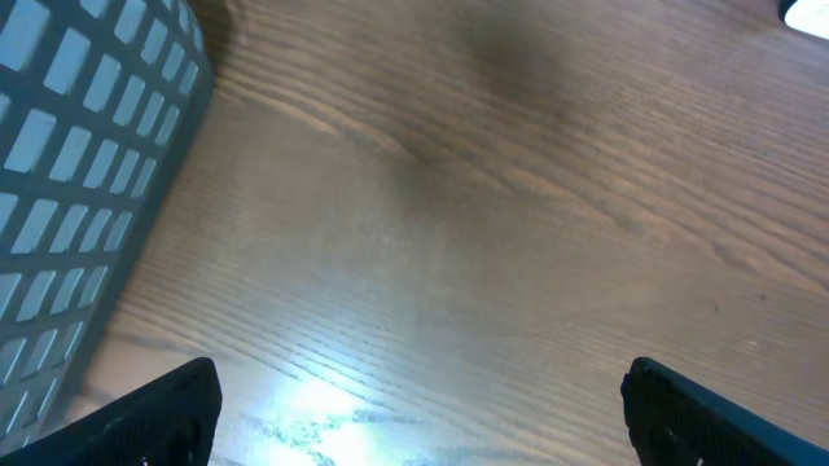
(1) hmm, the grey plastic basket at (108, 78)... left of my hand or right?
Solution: Left
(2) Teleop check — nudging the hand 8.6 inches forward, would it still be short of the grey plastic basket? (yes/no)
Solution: No
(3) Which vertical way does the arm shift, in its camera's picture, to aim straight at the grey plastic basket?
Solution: Up
